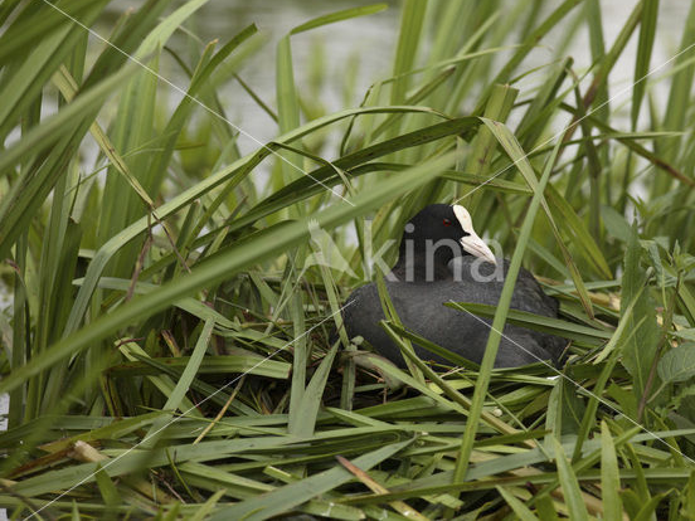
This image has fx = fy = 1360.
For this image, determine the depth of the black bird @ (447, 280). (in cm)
About 120 cm from the camera.
